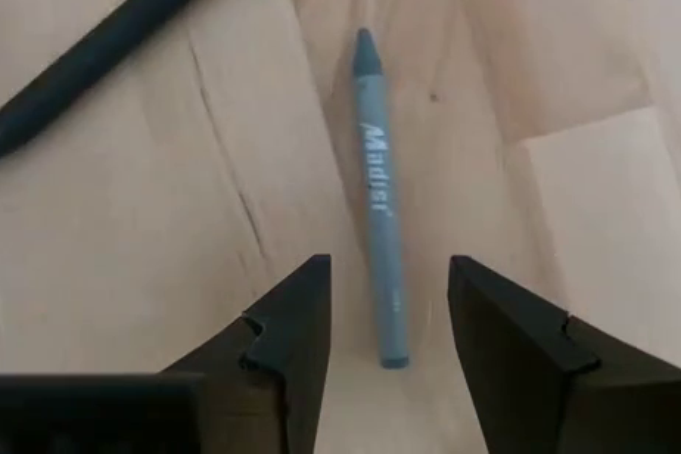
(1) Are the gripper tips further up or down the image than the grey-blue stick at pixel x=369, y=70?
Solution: down
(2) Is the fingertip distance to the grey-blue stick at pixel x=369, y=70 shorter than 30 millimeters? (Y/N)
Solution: N
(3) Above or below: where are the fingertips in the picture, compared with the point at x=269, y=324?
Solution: above
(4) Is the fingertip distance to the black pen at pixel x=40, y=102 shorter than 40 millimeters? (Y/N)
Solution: N
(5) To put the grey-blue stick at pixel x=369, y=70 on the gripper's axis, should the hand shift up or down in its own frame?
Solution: up
